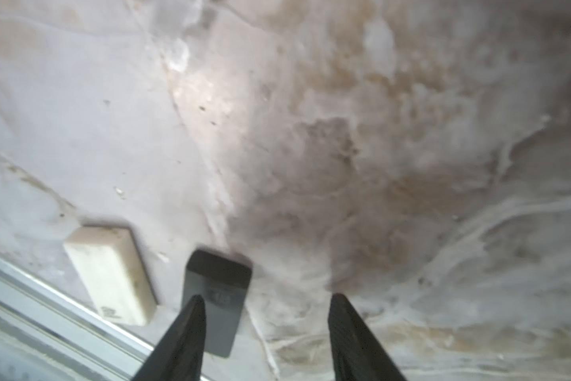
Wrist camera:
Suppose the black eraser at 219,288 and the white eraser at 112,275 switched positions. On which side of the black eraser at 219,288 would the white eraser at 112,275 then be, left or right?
right
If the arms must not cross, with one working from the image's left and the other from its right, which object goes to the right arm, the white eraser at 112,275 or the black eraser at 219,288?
the black eraser
